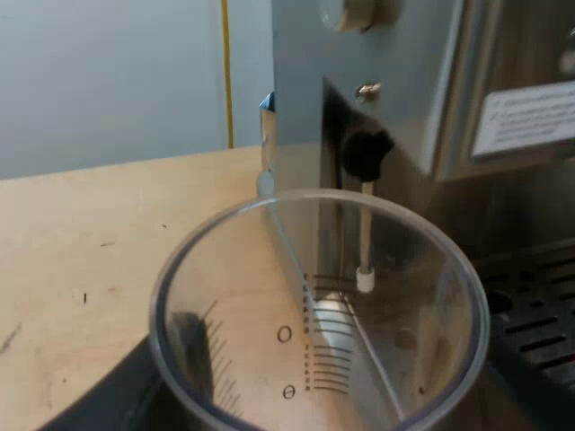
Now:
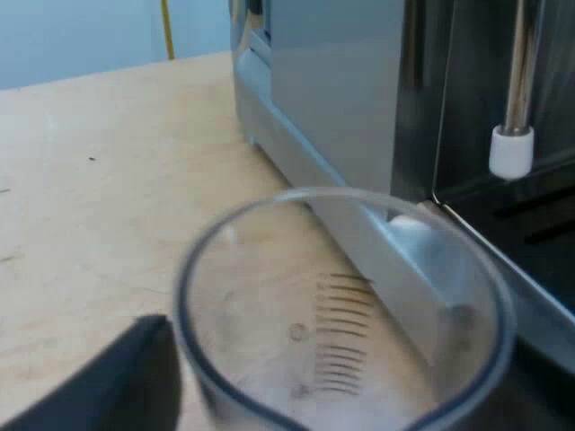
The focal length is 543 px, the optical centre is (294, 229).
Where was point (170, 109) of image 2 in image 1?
[217, 192]
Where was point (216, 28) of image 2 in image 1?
[271, 88]
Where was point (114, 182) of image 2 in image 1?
[176, 244]
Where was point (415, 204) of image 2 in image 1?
[330, 293]
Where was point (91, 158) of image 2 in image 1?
[164, 225]
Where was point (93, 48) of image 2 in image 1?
[172, 99]
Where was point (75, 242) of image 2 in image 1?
[150, 283]
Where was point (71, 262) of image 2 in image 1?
[147, 295]
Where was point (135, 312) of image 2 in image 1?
hidden
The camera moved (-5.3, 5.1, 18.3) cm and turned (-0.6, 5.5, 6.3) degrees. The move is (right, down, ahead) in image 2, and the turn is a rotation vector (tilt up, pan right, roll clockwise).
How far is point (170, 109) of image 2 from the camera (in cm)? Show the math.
In image 1: (217, 192)
Lens distortion: small
Corrected for the turn = (217, 192) rotated by (0.6, -5.5, -6.3) degrees = (159, 197)
Parallax in y = 197 − 109 = 88 px
Pixels from centre = 197 − 229 = -32 px
Depth = (focal length × move down − pixels from centre × move ahead) / parallax = (543 × 5.1 − (-32) × 18.3) / 88 = (2769.3 − (-585.6)) / 88 = 3354.9 / 88 = 38.1 cm
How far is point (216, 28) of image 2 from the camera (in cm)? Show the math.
In image 1: (271, 88)
Lens distortion: small
Corrected for the turn = (271, 88) rotated by (0.6, -5.5, -6.3) degrees = (202, 87)
Parallax in y = 87 − 28 = 59 px
Pixels from centre = 87 − 229 = -142 px
Depth = (focal length × move down − pixels from centre × move ahead) / parallax = (543 × 5.1 − (-142) × 18.3) / 59 = (2769.3 − (-2598.6)) / 59 = 5367.9 / 59 = 91.0 cm
